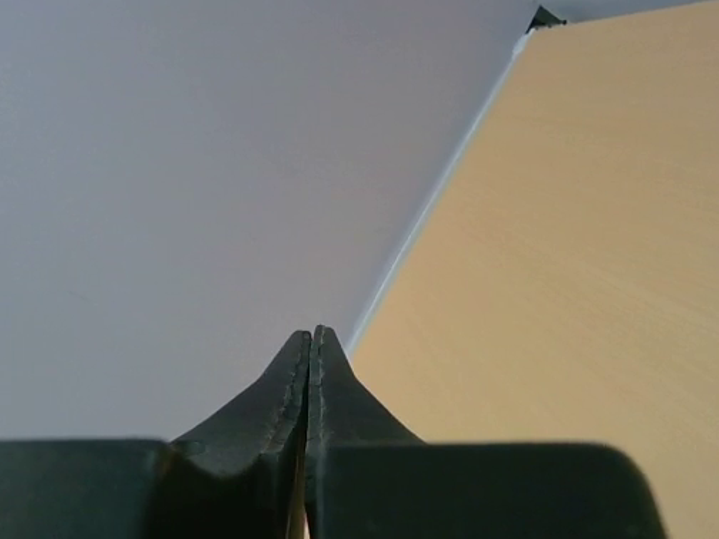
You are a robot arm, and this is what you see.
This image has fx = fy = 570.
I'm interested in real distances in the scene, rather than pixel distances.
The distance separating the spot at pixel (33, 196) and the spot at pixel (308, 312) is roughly 0.339 meters.
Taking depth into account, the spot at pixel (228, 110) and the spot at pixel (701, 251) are 0.477 meters apart.
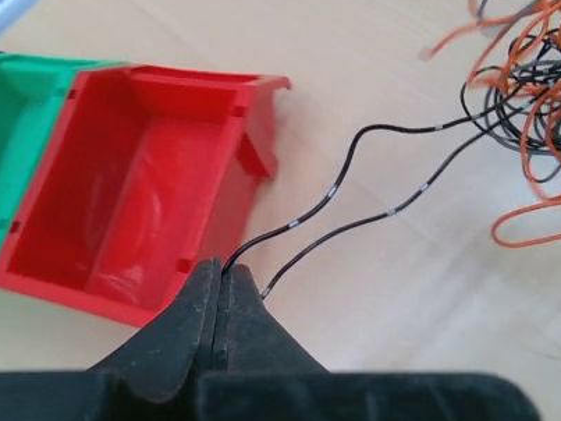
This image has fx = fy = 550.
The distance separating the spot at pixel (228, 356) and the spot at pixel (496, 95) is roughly 0.316 meters.
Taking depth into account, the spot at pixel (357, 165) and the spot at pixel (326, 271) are 0.073 meters apart.
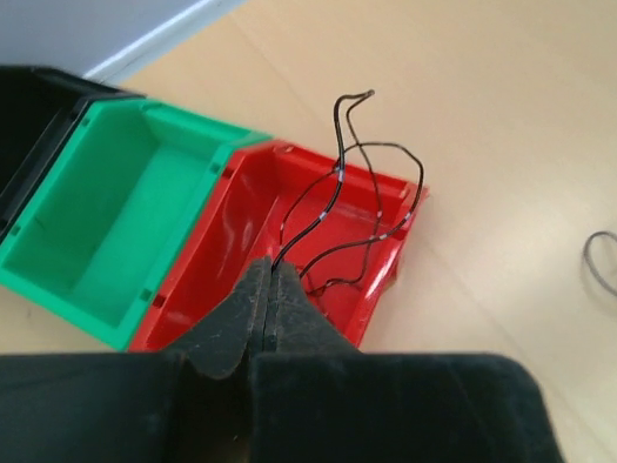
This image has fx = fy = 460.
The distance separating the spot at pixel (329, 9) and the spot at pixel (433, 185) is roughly 0.201 meters.
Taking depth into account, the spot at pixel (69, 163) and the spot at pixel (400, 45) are 0.286 meters apart.
